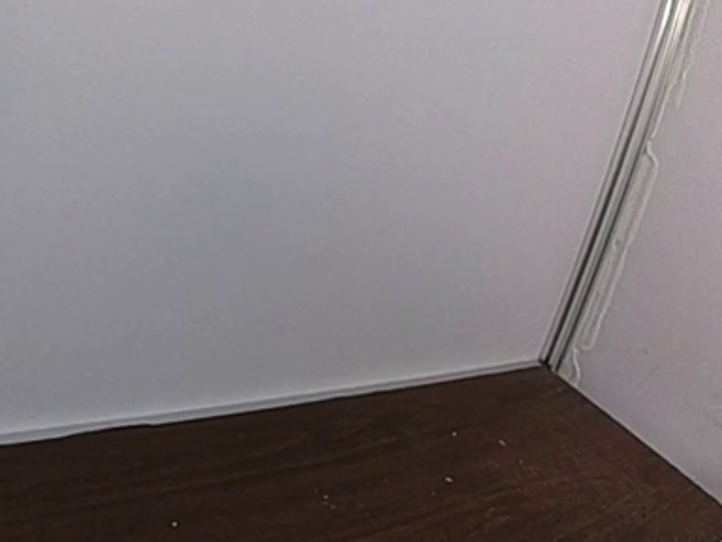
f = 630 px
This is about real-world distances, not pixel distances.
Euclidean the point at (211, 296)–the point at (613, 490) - 491 mm
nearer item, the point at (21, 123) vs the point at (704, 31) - the point at (21, 123)
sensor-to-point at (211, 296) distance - 610 mm
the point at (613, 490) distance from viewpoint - 651 mm
